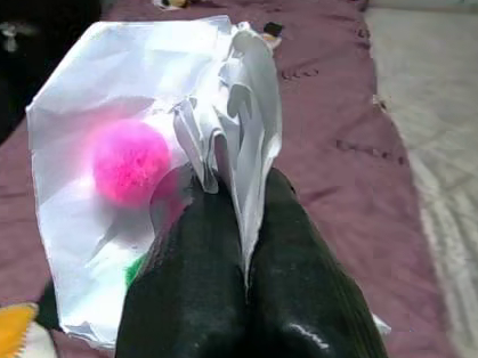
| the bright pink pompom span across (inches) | 0.7 |
